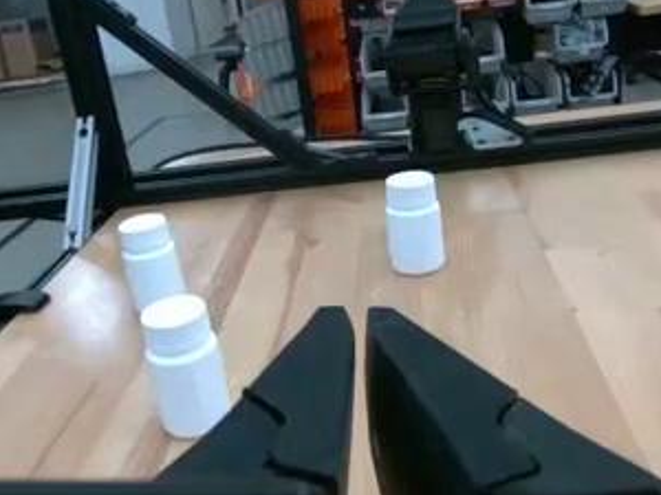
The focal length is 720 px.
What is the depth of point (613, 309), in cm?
44.5
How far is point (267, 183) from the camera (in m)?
0.781
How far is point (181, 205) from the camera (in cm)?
78.9
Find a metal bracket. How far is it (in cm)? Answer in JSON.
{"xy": [87, 139], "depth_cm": 76.2}
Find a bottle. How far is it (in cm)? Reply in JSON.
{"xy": [188, 394], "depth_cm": 38.3}
